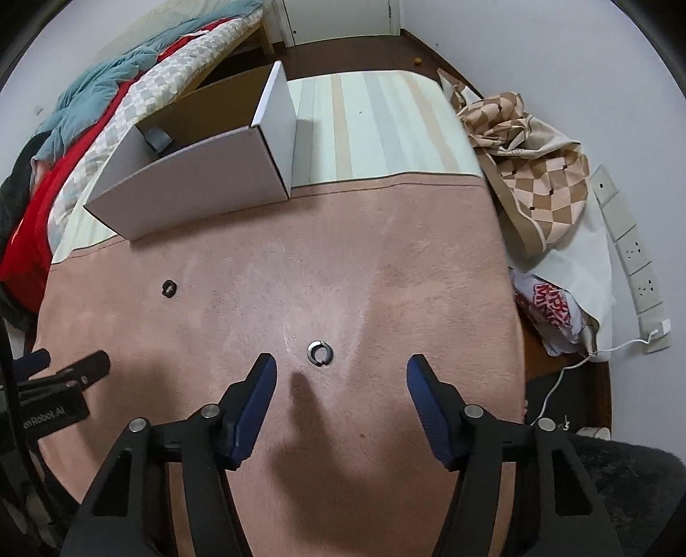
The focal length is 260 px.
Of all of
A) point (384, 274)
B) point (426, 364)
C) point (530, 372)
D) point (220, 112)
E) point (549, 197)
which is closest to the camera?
point (426, 364)

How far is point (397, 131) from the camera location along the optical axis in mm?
198

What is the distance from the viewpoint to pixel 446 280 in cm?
14.9

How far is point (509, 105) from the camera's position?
0.404 metres

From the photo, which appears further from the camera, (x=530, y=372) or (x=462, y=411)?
(x=530, y=372)

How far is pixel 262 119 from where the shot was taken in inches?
4.79

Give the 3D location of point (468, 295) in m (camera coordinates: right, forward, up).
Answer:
(0.075, 0.144, -0.003)

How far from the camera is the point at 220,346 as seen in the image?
151 millimetres

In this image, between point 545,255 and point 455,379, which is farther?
point 545,255

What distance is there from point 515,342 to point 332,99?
0.923ft

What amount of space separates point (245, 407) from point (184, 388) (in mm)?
99

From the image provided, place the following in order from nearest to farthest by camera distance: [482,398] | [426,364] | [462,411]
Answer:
[462,411] < [426,364] < [482,398]

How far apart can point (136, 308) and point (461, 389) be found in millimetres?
242

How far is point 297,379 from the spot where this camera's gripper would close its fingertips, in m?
0.030

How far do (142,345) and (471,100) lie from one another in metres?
0.886

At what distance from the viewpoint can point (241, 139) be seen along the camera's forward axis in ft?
0.412

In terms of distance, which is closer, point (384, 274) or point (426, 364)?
point (426, 364)

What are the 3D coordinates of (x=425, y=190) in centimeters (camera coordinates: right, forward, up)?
(6.0, 17.3, 7.2)

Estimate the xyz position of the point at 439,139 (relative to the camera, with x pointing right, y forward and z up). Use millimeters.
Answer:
(85, 190, 132)

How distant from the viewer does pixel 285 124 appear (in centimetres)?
17.6

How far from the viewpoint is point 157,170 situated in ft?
0.427

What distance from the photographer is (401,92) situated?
0.714 ft

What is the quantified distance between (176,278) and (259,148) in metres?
0.114

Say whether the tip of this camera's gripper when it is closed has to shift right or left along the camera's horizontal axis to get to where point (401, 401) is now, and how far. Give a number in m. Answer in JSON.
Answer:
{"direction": "right", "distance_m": 0.031}

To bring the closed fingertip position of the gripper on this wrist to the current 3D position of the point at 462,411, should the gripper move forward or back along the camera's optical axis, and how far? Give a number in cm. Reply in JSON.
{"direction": "back", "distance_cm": 5.5}

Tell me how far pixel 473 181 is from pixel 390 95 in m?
0.139

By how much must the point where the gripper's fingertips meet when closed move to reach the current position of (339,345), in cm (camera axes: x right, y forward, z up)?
(-0.2, 1.4, 0.7)
